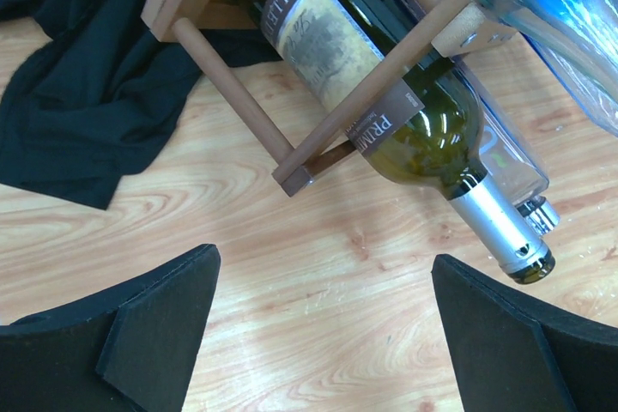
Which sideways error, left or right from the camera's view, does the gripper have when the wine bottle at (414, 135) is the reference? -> left
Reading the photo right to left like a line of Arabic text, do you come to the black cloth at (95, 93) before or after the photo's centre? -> after
